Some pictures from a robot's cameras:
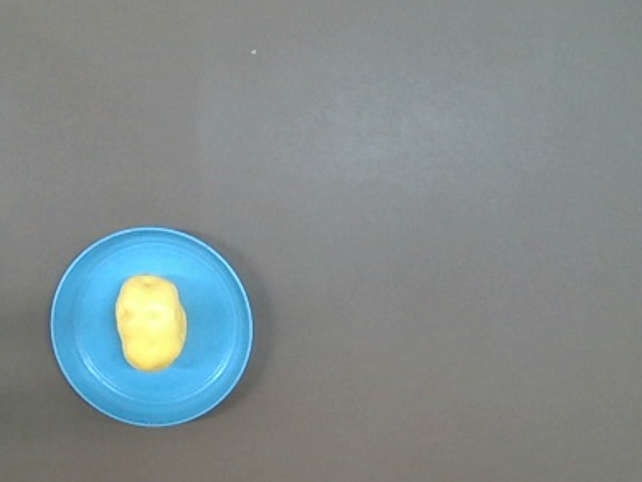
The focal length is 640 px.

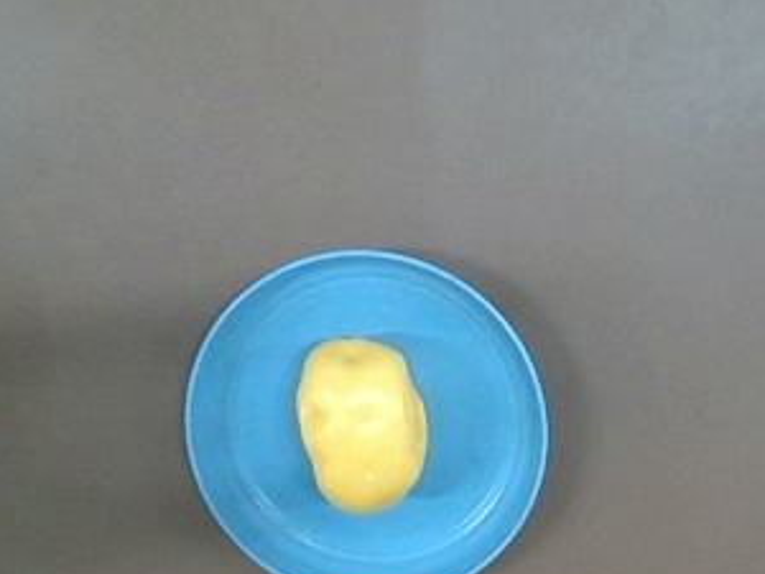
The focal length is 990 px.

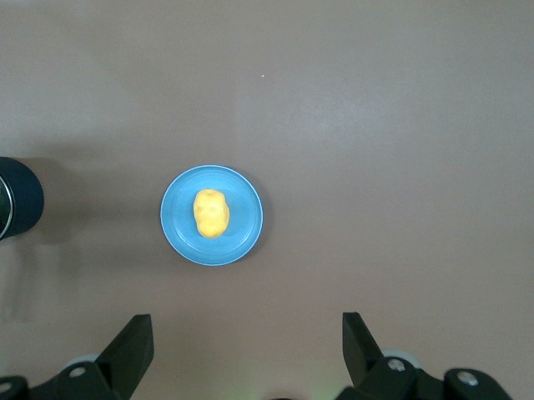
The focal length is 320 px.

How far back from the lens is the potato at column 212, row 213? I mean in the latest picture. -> Approximately 0.579 m.
